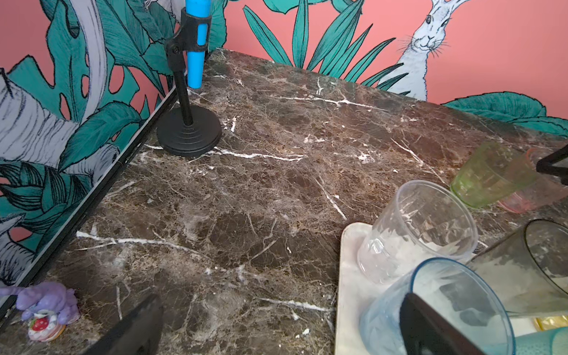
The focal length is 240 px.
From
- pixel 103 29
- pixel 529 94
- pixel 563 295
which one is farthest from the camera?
pixel 529 94

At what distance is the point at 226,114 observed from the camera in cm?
50.1

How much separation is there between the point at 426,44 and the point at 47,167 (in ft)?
2.411

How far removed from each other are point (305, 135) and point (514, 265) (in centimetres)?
34.9

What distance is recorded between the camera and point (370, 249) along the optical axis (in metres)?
0.325

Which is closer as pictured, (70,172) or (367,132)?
(70,172)

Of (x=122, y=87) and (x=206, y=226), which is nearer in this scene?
(x=206, y=226)

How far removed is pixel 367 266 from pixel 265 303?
0.144 metres

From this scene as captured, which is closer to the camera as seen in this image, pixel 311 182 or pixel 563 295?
pixel 563 295

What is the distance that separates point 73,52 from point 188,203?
9.61 inches

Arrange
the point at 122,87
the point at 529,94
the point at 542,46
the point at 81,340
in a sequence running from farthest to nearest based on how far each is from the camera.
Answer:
the point at 529,94 > the point at 542,46 > the point at 122,87 > the point at 81,340

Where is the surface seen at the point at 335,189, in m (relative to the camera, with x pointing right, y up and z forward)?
(0.089, -0.018, 0.435)

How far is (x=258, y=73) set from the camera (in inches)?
23.44

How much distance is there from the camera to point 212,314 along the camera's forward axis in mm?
304

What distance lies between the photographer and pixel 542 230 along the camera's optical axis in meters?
0.275

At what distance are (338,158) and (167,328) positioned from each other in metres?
0.364

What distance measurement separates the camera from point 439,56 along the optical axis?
1.857ft

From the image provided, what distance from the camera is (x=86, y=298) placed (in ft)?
0.961

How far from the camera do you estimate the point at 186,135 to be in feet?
1.398

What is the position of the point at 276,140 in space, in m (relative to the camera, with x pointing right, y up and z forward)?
(-0.016, 0.069, 0.480)

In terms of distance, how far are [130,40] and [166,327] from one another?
0.423 m

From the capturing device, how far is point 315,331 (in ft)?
1.021

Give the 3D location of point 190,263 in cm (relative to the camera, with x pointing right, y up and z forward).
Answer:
(-12.6, -10.8, 33.2)
